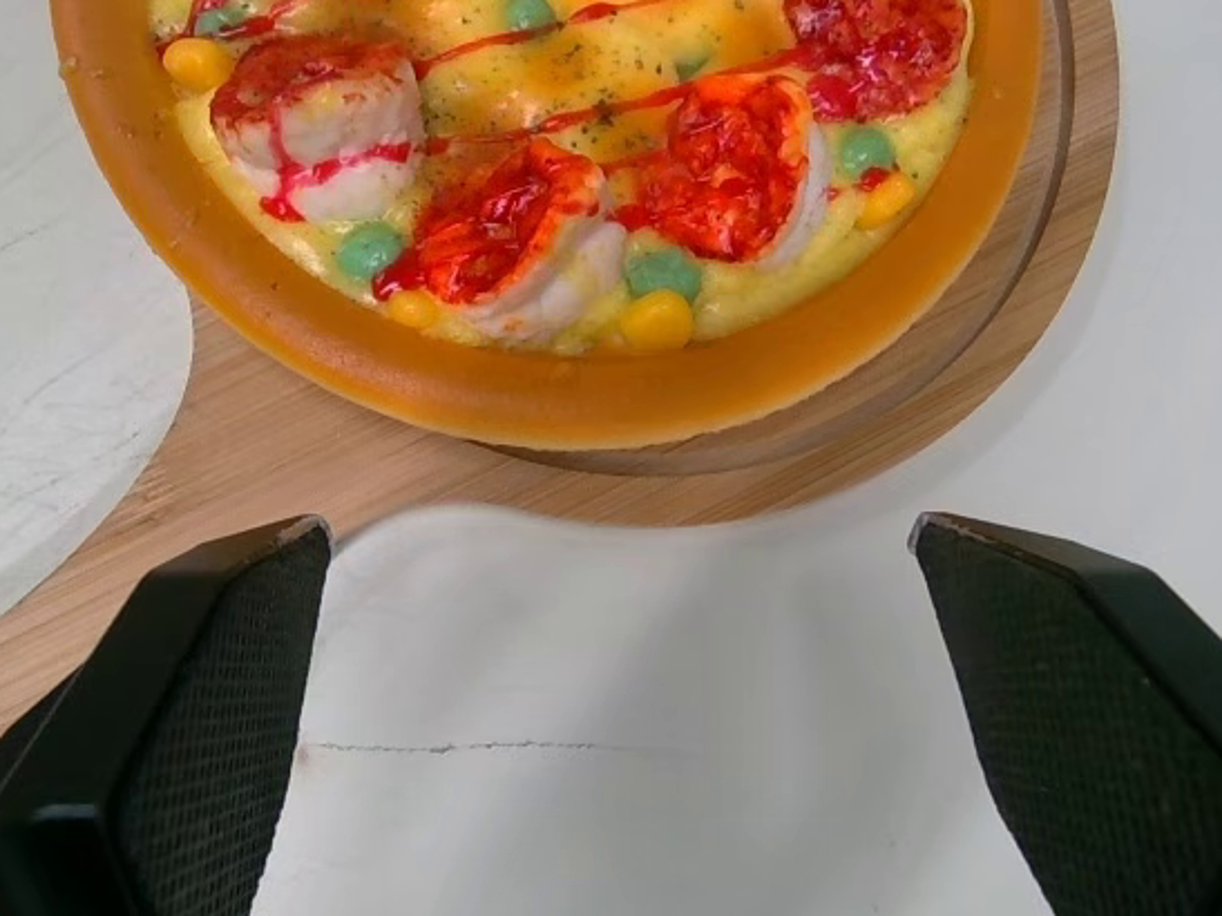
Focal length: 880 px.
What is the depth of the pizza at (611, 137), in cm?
14.8
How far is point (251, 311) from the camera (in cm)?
13.3
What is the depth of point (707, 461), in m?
0.158
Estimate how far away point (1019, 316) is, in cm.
16.8
